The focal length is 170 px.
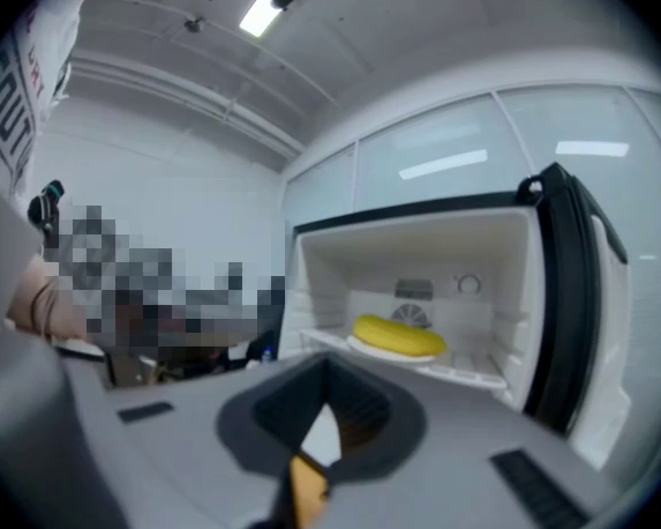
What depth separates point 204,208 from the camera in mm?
1489

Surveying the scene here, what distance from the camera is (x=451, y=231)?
19.8cm

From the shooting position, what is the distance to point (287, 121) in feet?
6.498

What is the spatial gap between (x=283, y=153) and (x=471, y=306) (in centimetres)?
232.4

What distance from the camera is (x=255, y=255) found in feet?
5.553

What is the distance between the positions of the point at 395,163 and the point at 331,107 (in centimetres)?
149.7

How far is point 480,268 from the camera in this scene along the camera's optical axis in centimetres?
28.3

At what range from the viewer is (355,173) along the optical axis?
120.7cm

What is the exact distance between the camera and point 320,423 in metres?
0.289

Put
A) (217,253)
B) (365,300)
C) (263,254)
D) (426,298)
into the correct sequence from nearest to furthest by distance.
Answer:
(426,298) → (365,300) → (217,253) → (263,254)

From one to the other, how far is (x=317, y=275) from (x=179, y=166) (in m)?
2.103

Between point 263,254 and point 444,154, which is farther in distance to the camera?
point 263,254

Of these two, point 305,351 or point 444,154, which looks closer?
point 305,351

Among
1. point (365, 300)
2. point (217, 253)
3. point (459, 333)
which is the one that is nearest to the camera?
point (459, 333)

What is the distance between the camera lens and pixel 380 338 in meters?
0.249

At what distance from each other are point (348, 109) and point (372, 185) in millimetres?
1161

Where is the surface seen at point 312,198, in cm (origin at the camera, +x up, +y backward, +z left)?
(60.8, -152.9, 16.6)

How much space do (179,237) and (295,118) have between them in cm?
219.3

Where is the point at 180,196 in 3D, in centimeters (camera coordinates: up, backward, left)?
(68.6, -133.5, 148.2)

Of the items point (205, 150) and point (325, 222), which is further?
point (205, 150)

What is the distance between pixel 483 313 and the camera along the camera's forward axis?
263 mm

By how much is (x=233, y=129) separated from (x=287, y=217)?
1486 millimetres

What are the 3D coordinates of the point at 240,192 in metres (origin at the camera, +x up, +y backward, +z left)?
(0.828, -1.761, 1.016)
